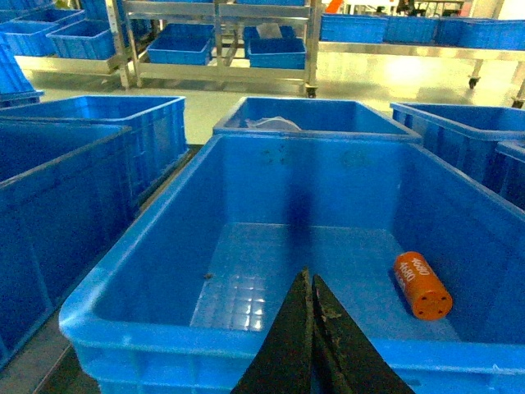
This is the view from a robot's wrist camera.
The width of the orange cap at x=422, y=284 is 4.4 centimetres.
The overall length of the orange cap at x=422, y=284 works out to 8.8 centimetres.
